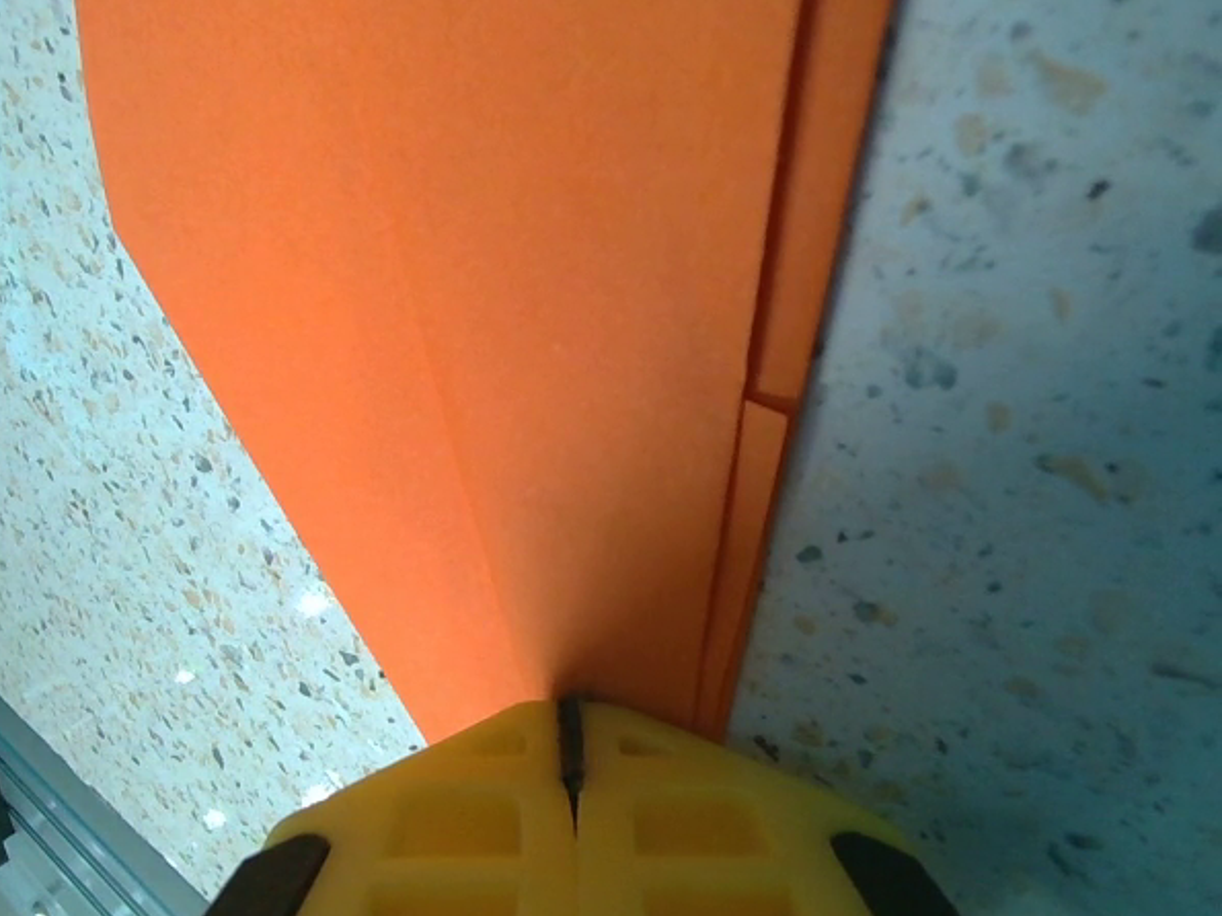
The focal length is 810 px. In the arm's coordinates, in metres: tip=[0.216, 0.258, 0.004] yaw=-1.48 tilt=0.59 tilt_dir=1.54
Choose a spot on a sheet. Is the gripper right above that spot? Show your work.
Sheet: at (463, 257)
Spot straight below the gripper: (586, 739)
Error right in the picture ≈ -0.010 m
Error up in the picture ≈ 0.056 m
Picture right, in the arm's axes = (cos(yaw), sin(yaw)) = (cos(-1.48), sin(-1.48)) = (0.091, -0.996)
Picture up, in the arm's axes = (-sin(yaw), cos(yaw)) = (0.996, 0.091)
Move = error right × picture right + error up × picture up = -0.010 × (0.091, -0.996) + 0.056 × (0.996, 0.091) = (0.055, 0.015) m
New position = tip + move = (0.216, 0.258) + (0.055, 0.015) = (0.271, 0.273) m
Length of the move = √(0.055² + 0.015²) = 0.057 m
Lined up (within 0.02 m)? 0.057 ≥ 0.02, so no
